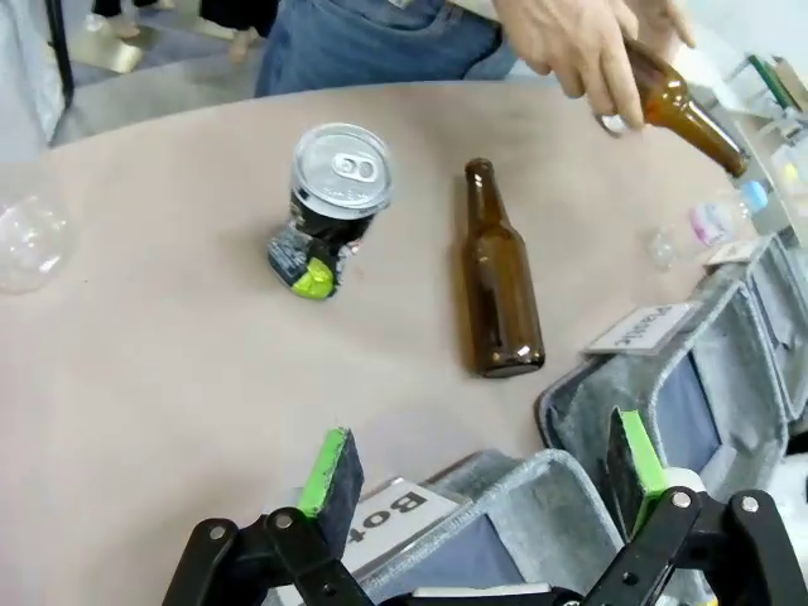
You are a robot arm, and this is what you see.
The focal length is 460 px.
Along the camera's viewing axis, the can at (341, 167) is twenty-two centimetres out.
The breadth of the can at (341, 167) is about four centimetres.
